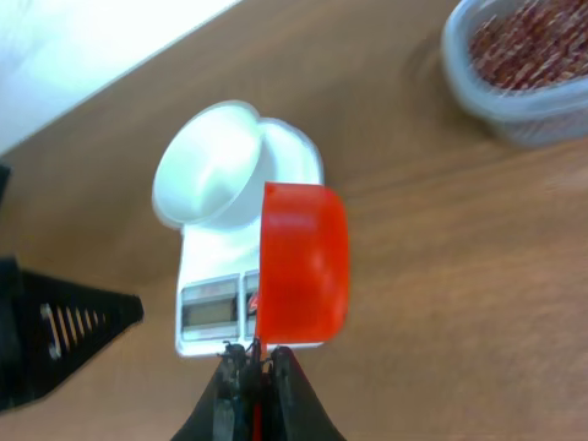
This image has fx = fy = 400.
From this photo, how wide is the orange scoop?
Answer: I'd say 2.2 cm.
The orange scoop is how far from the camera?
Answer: The depth is 9.3 cm.
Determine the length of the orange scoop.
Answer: It measures roughly 4.0 cm.
